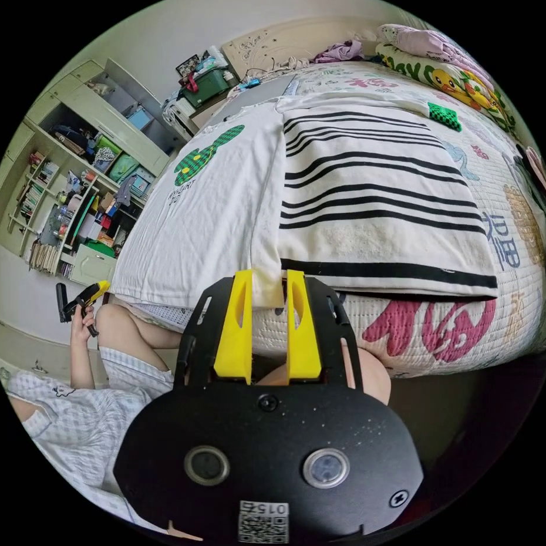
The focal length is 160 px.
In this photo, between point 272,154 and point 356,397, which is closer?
point 356,397

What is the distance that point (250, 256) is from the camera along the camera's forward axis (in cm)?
22.1

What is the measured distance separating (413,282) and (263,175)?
0.294 meters

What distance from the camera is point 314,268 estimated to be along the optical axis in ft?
0.629

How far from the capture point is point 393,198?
160 millimetres

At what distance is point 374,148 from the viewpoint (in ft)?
0.605

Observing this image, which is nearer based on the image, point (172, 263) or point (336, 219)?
point (336, 219)

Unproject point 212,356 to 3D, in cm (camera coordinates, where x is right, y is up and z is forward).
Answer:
(-2.6, -3.6, 6.3)

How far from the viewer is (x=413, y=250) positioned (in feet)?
0.453

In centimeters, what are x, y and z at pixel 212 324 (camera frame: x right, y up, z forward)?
(-3.0, -2.6, 7.7)

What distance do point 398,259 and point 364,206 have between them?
0.074 m

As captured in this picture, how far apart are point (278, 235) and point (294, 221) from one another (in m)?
0.032

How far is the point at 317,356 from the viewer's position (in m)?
0.064

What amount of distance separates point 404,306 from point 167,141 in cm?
384.9

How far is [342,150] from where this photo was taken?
0.670ft

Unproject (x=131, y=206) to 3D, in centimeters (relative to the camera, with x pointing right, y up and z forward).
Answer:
(-193.6, 92.7, 166.0)

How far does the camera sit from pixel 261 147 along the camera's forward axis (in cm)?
32.8

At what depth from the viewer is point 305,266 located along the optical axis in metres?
0.198

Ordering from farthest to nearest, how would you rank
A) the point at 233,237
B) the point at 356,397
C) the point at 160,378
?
the point at 160,378 → the point at 233,237 → the point at 356,397

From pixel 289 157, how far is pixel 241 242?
0.193m

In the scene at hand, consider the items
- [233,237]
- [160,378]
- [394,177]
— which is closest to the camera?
[394,177]

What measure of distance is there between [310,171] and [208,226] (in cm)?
20.9

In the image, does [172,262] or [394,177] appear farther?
[172,262]
